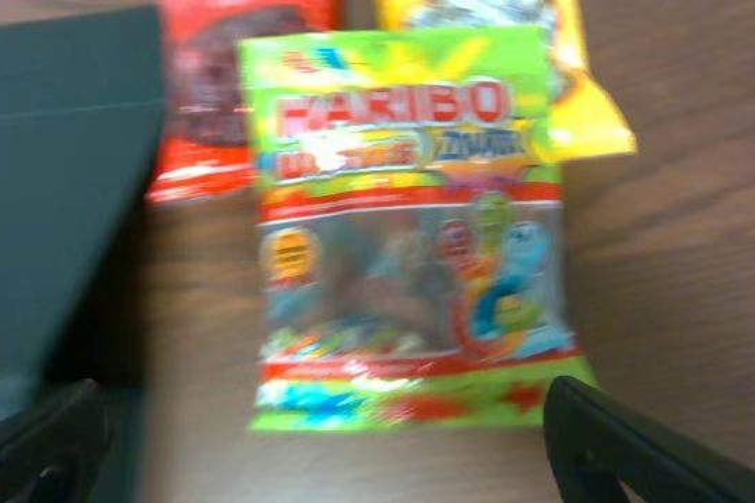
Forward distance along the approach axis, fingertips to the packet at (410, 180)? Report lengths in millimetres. 130
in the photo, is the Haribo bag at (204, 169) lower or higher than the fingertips Higher
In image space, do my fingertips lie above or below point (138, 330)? Below
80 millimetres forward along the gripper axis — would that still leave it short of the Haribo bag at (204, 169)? Yes
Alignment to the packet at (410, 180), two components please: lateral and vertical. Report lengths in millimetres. 42 right, then 14 up
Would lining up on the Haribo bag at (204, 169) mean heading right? No
